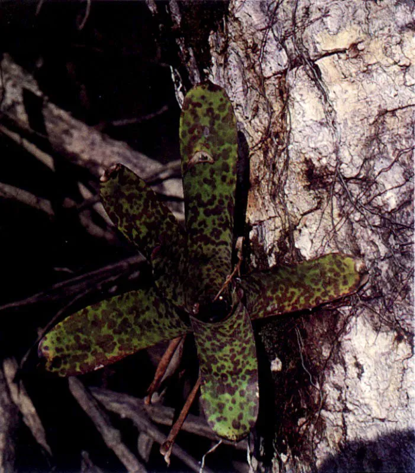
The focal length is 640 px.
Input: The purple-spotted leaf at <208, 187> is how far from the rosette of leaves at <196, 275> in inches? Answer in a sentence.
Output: The 3D distance between the rosette of leaves at <196, 275> and the purple-spotted leaf at <208, 187> comes to 3.6 inches.
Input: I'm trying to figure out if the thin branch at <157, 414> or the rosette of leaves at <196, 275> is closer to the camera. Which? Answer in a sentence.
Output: Out of the thin branch at <157, 414> and the rosette of leaves at <196, 275>, closest to the camera is the rosette of leaves.
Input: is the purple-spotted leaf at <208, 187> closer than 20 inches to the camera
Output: no
